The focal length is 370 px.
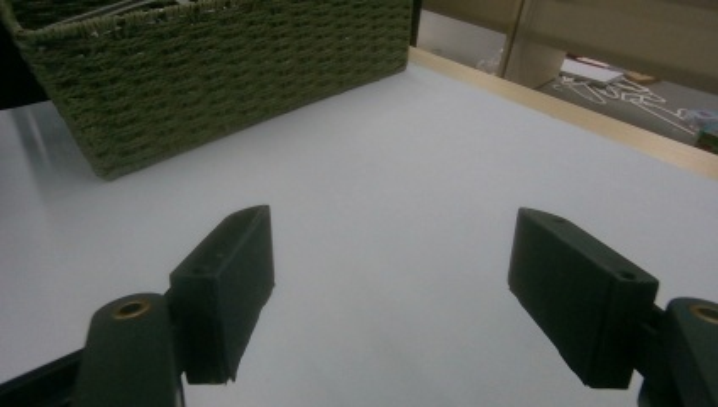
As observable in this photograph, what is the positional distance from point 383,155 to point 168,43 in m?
0.200

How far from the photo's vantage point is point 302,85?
1.303 feet

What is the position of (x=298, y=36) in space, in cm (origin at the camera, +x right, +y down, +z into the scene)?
(-5.9, -16.6, 36.6)

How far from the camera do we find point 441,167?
13.01 inches

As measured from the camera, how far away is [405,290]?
9.14 inches

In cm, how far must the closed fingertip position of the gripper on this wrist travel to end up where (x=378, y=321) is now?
12.1

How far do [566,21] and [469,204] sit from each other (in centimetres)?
121.8

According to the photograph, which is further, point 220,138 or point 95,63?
point 220,138

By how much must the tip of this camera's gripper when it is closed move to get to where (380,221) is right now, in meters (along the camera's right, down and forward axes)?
(0.008, 0.007, 0.166)

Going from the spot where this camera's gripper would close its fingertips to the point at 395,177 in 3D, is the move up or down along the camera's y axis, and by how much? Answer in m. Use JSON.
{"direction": "up", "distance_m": 0.029}

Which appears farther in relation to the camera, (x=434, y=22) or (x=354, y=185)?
(x=434, y=22)

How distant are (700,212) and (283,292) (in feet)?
1.062

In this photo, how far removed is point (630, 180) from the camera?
1.038 ft

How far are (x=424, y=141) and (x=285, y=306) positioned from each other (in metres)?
0.214

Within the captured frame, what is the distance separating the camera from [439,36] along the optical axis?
1.902m

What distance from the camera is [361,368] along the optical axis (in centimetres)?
19.5

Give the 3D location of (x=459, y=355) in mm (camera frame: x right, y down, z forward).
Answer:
(55, 83, 201)

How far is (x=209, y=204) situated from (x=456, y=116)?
26.6 centimetres

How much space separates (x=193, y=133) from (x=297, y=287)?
0.197 meters

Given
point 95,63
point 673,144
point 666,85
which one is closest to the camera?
point 95,63

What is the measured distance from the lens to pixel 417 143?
359 millimetres

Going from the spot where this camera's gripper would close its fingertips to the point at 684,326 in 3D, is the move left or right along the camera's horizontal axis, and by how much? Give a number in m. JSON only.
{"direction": "right", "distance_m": 0.045}

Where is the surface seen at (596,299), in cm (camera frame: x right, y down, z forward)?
(4.7, 1.9, 7.2)

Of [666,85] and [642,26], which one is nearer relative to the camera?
[642,26]

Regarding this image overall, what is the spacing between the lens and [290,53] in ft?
1.211

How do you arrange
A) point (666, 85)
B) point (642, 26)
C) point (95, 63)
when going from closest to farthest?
point (95, 63) → point (642, 26) → point (666, 85)

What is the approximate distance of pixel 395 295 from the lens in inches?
9.02
